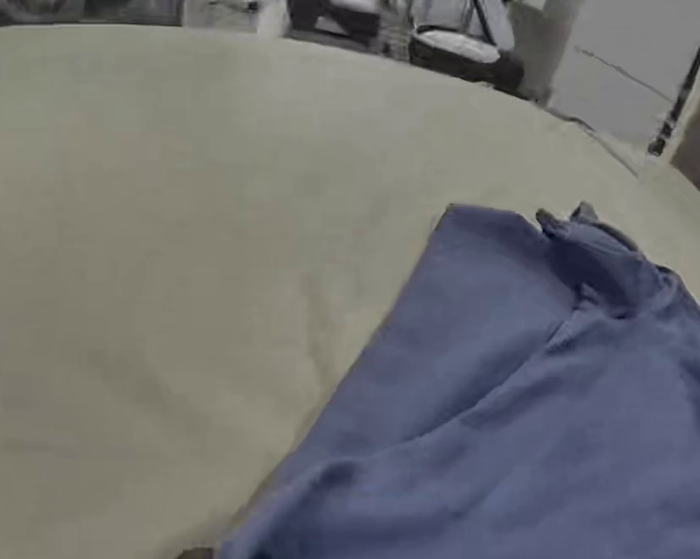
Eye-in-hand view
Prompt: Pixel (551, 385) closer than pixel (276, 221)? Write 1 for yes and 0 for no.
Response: 1

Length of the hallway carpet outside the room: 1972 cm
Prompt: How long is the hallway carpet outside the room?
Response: The hallway carpet outside the room is 1972 cm long.

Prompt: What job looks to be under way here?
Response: It looks like a piece of blue clothing is being handled, perhaps to fold or flatten it.

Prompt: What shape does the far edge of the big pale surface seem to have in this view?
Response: Curved, like an arc

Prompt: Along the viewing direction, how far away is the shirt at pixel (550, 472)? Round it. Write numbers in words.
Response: Twenty-one centimetres

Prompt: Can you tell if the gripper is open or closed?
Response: No, it can't be told from this view

